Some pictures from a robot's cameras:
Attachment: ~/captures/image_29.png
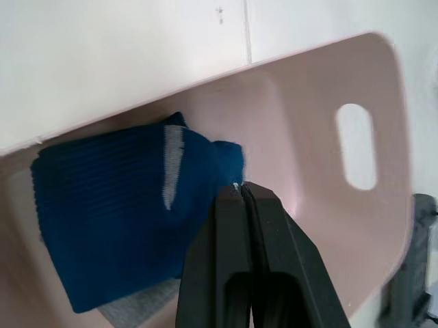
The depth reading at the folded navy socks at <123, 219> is 0.131 m.
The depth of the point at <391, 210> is 0.194 m.
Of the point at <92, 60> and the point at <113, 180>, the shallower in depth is the point at <113, 180>.
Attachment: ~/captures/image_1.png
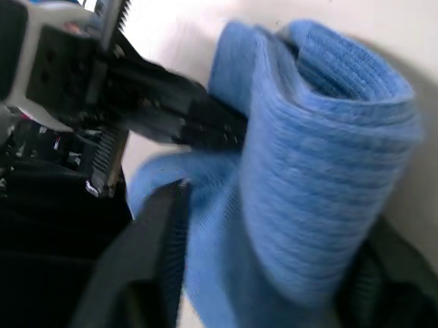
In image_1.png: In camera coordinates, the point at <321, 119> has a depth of 0.053 m.
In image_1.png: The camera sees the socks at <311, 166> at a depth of 0.055 m.
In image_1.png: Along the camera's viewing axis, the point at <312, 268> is 0.061 m out.
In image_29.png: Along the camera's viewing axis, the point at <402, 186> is 0.185 m out.
